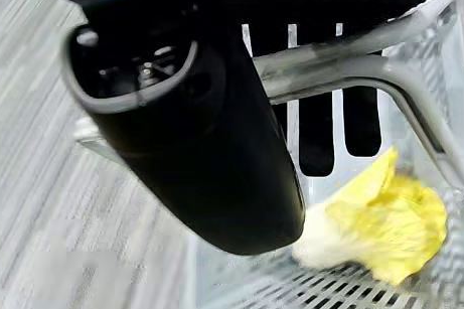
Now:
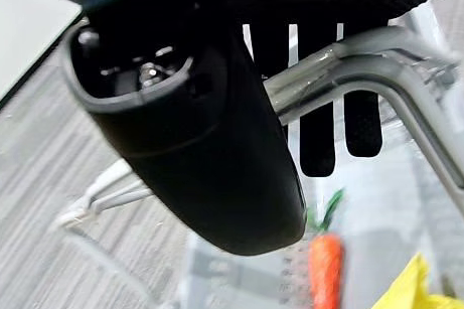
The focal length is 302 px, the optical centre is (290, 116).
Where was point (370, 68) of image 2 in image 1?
moved
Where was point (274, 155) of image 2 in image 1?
on the gripper
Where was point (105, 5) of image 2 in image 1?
on the gripper
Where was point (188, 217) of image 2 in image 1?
on the gripper
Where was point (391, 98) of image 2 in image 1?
on the gripper
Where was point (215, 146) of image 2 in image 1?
on the gripper
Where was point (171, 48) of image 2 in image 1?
on the gripper
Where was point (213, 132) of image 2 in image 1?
on the gripper
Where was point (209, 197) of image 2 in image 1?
on the gripper
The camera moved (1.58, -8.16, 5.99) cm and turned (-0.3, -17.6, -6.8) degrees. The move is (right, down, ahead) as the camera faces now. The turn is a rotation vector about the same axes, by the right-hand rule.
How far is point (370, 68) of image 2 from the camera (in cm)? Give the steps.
Same point in image 1: it moved, so can't triangulate
Estimated depth ≈ 8.6 cm
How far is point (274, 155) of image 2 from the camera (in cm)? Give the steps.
Same point in image 1: it moves with the camera, so can't triangulate
Estimated depth ≈ 6.9 cm
